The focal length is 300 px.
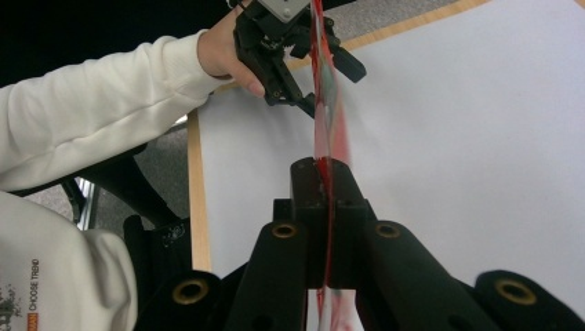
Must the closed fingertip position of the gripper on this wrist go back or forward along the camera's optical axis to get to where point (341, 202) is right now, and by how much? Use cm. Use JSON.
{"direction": "back", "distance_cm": 3.1}

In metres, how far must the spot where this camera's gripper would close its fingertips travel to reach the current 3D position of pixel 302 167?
0.008

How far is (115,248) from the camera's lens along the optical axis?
0.454 metres

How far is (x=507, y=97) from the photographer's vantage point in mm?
330

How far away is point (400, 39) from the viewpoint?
0.403 meters

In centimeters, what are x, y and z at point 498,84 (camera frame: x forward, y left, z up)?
(33.9, -23.6, 9.2)

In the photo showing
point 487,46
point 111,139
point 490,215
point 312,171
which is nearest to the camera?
point 312,171

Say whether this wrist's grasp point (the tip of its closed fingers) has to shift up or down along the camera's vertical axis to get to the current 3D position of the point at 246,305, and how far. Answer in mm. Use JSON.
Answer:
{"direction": "down", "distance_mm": 18}

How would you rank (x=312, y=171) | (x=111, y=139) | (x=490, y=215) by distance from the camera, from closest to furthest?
(x=312, y=171)
(x=490, y=215)
(x=111, y=139)

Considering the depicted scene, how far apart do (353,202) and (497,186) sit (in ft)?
0.919

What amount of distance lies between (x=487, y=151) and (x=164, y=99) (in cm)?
38.0

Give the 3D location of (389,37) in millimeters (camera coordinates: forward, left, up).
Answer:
(409, -134, 174)

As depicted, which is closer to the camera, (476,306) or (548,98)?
(476,306)

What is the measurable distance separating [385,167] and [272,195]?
13.1 cm

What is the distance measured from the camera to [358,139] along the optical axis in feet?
1.158

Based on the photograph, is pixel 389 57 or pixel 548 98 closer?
pixel 548 98

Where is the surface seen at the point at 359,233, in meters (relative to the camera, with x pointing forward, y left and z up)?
(0.076, -0.017, -0.017)

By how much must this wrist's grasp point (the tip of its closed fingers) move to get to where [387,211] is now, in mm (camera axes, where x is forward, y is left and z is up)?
(196, -89, -41)

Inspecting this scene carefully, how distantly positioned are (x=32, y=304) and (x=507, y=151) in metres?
0.545

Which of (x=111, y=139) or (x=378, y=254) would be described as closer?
(x=378, y=254)

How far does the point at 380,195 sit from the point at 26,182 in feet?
1.547

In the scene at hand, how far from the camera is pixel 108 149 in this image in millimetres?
410

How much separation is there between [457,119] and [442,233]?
0.433 feet

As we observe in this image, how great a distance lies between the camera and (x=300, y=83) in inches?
16.25

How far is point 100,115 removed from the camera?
391 mm

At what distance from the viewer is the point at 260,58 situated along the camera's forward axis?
0.951ft

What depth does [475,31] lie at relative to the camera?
14.88 inches
